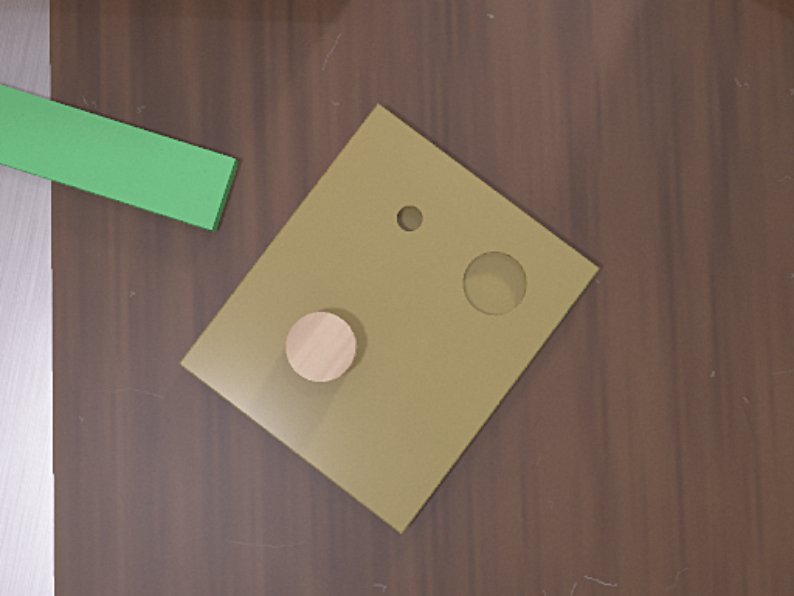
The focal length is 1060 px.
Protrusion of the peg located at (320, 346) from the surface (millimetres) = 12
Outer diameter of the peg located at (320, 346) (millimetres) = 21
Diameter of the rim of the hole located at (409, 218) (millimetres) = 8
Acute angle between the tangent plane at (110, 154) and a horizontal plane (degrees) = 0
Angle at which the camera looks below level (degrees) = 86
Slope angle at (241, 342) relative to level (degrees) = 0
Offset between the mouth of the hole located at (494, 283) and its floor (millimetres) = 4
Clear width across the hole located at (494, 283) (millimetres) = 20
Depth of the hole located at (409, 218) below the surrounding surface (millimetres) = 7
